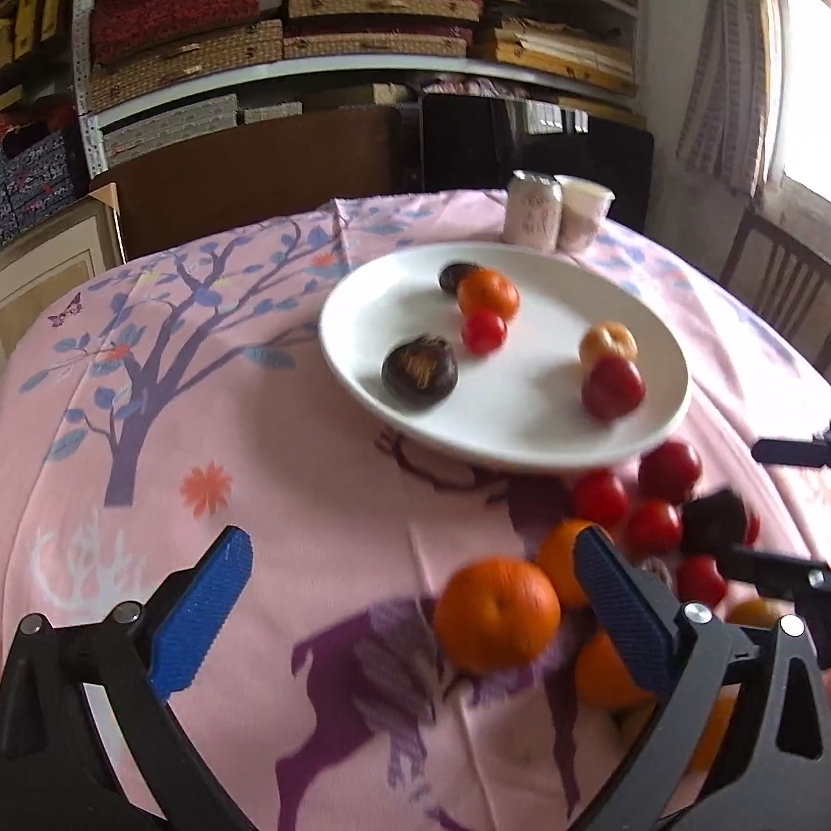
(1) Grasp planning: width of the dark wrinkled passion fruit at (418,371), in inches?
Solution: Around 1.6 in across.
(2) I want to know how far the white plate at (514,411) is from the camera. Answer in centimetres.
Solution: 22.6 cm from the camera.
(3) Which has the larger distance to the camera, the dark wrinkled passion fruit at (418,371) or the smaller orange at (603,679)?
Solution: The dark wrinkled passion fruit, it's more distant.
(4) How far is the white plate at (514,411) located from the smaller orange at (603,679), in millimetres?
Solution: My estimate is 155 mm.
